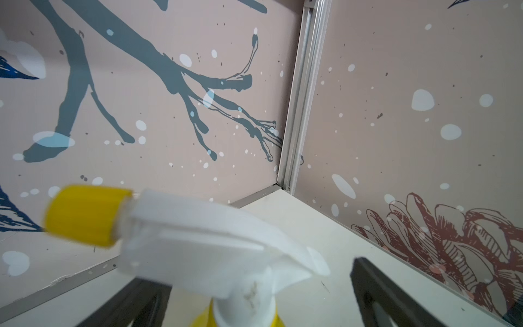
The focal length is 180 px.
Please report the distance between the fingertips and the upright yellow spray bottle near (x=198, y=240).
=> Around 57 millimetres to the upright yellow spray bottle near (x=198, y=240).
